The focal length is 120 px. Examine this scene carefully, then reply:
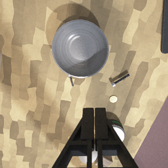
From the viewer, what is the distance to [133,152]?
436mm

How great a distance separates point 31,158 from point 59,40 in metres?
0.416

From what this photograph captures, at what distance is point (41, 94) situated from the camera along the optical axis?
1.166ft

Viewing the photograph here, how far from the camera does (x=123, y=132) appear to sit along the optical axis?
356 mm

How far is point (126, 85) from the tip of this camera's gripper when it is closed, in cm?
24.7

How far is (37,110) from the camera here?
0.377 meters

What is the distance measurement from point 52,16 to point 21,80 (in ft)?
0.586

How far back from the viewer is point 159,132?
142.3cm

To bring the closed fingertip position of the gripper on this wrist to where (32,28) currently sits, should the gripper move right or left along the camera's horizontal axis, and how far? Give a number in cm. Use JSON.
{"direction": "left", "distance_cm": 12.6}

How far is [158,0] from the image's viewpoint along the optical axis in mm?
259

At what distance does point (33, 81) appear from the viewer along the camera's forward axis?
341 millimetres

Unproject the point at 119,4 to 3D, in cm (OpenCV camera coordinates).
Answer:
(7.8, -17.3, 26.6)

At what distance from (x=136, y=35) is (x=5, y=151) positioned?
543 millimetres

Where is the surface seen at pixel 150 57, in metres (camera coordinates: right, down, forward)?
(0.170, -0.069, 0.305)

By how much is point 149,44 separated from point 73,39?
0.609ft

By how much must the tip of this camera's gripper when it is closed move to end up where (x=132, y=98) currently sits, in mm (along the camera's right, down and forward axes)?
(133, 14, 236)

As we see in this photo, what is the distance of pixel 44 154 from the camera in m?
0.445

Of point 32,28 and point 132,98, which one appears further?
point 132,98

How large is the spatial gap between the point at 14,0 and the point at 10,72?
0.164 meters

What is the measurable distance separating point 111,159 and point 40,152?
24.2 cm

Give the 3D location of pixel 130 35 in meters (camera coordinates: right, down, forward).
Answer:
(0.110, -0.116, 0.288)

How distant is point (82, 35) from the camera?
0.289 m
